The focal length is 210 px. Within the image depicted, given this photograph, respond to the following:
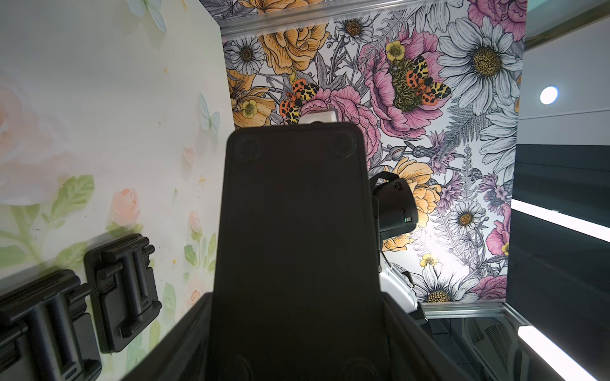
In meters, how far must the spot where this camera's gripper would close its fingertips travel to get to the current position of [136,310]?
0.277

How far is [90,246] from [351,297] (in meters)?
0.303

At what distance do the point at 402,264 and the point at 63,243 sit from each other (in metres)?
0.926

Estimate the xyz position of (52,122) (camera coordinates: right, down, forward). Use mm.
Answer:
(-248, -59, 215)

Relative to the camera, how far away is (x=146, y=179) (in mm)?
328

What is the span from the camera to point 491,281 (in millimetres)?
832

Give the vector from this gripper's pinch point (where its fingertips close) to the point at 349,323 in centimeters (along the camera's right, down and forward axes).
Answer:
(1.8, -0.5, -2.0)

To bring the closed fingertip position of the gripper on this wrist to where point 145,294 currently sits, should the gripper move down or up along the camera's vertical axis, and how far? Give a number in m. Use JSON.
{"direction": "down", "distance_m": 0.084}

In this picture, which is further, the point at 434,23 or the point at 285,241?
the point at 434,23

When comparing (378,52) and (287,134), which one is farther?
(378,52)

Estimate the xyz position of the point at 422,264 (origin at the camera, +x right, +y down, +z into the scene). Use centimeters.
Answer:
(48.4, 29.5, 83.4)

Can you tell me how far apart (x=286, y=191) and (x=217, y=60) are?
683 mm

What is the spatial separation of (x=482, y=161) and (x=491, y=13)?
0.432 m

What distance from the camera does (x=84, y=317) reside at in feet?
0.703

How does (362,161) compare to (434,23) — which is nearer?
(362,161)

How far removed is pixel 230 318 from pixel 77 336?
0.799ft

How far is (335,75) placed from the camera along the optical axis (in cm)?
71.8

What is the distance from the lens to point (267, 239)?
0.083m

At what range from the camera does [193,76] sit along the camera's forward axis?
49.0 cm

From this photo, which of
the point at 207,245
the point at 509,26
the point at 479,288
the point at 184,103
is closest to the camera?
the point at 184,103

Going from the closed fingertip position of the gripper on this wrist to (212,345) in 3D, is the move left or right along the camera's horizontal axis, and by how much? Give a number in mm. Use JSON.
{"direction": "left", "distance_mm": 31}

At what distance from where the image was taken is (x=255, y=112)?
29.69 inches

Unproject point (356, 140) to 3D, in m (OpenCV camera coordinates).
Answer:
(0.025, -0.018, 0.092)

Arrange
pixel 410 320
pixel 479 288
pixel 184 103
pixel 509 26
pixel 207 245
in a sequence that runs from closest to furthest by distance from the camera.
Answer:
pixel 410 320 → pixel 184 103 → pixel 207 245 → pixel 509 26 → pixel 479 288

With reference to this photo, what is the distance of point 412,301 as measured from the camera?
1.210 ft

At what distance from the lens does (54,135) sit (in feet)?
0.710
